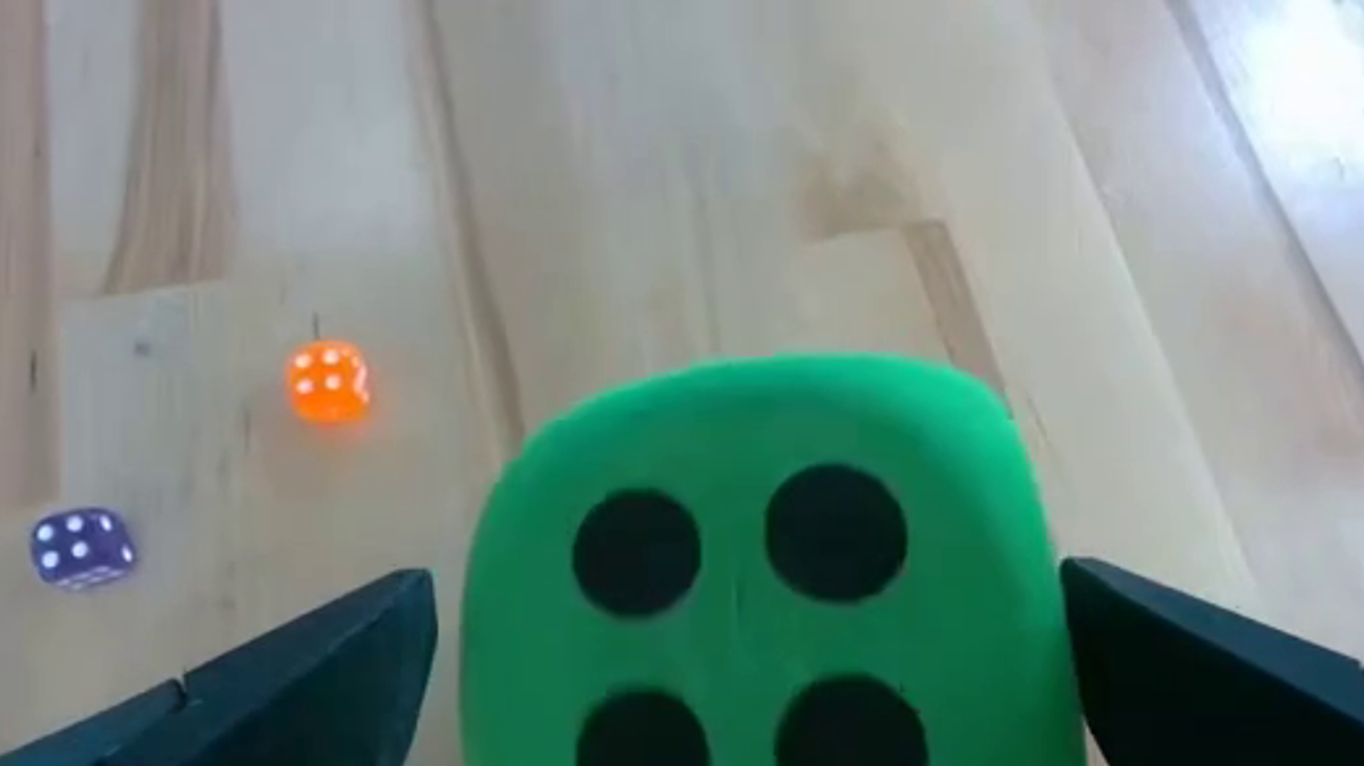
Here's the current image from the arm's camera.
Grasp planning: width of the orange die at 326,365? (Unit: cm) Just the number.
=> 1.7
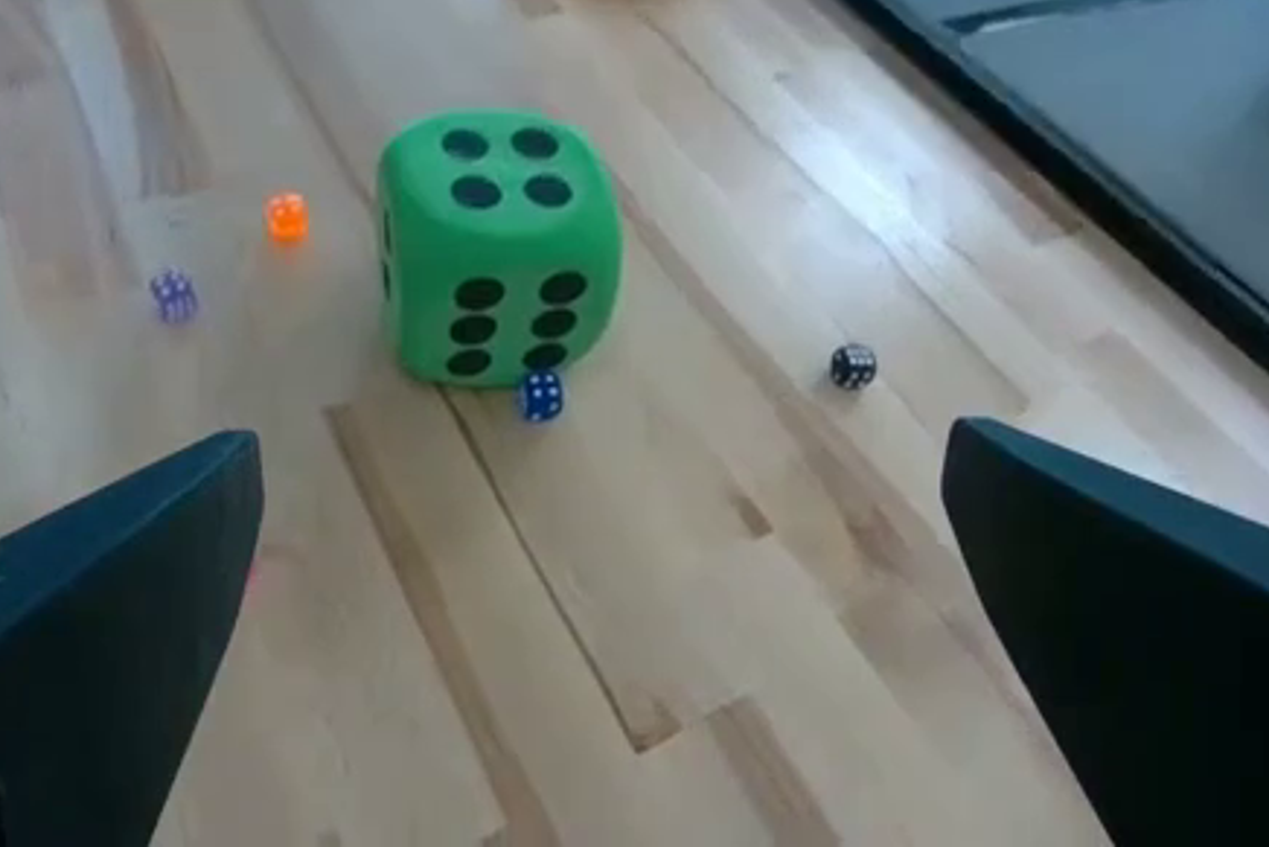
Grasp planning: width of the bright green die? (Unit: cm) Just the number.
=> 8.2
